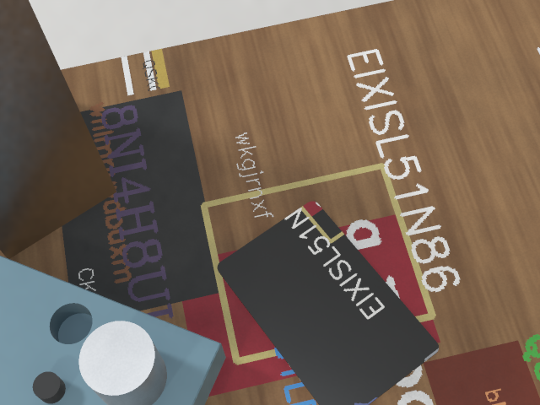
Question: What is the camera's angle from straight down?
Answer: approximately 27°

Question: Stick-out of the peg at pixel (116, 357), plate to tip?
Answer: approximately 27 millimeters

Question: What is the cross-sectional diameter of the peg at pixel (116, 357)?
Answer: approximately 27 millimeters

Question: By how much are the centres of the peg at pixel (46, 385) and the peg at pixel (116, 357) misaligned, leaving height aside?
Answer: approximately 31 millimeters

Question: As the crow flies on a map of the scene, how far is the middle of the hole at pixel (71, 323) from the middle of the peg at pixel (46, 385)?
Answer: approximately 27 millimeters

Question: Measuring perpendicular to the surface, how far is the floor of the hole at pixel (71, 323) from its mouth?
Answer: approximately 12 millimeters

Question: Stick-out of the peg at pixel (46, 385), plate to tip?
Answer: approximately 8 millimeters

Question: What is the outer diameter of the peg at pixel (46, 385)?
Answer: approximately 10 millimeters

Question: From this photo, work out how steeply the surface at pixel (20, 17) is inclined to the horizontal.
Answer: approximately 90°

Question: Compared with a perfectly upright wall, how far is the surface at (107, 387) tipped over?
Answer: approximately 90°

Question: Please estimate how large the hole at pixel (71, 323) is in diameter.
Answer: approximately 17 millimeters

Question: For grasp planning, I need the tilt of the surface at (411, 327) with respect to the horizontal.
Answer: approximately 0°

